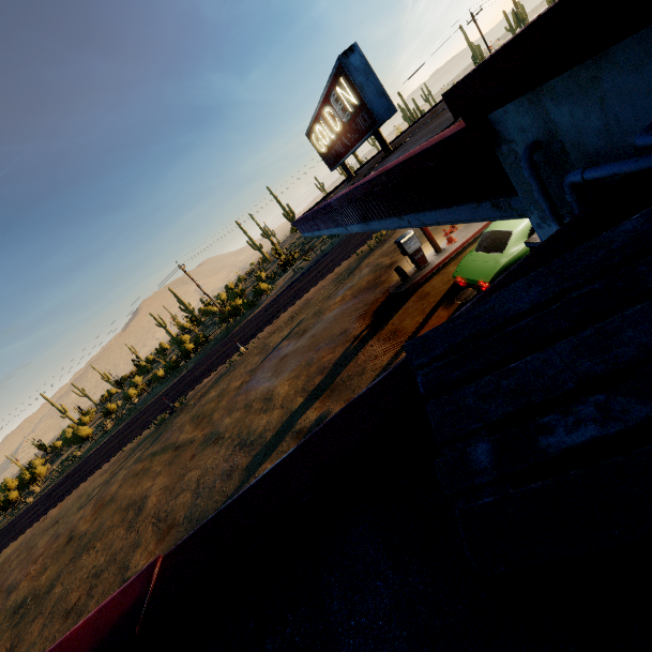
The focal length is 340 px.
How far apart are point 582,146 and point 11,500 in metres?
60.3

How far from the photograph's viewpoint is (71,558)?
15.5 meters

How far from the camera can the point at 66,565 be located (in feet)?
49.5

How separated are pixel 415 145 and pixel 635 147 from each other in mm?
4110

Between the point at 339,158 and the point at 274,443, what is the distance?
9406mm

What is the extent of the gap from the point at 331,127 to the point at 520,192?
887 cm

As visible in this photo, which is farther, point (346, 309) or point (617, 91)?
point (346, 309)

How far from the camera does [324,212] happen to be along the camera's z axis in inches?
306

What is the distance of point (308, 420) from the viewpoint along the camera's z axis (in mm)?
10751

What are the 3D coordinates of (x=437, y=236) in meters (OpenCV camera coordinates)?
(5.31, -4.32, 16.30)

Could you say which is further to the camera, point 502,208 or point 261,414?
point 261,414

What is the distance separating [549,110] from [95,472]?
31.5m

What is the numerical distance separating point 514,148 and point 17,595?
995 inches

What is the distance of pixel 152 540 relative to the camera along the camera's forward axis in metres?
11.7

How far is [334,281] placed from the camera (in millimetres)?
21991

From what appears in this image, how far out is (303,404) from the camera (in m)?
11.9

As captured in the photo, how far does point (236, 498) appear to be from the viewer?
162 centimetres

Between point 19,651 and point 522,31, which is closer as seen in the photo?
point 522,31

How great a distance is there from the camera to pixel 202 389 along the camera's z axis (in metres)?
23.0

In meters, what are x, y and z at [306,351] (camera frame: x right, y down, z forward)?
(-0.89, 1.16, 15.77)

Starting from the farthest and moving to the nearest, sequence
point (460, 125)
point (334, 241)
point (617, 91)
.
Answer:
point (334, 241) → point (460, 125) → point (617, 91)

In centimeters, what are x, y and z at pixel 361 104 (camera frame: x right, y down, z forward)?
(78, -492, 749)

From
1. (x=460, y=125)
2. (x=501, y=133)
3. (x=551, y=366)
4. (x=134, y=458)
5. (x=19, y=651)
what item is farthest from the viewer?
(x=134, y=458)
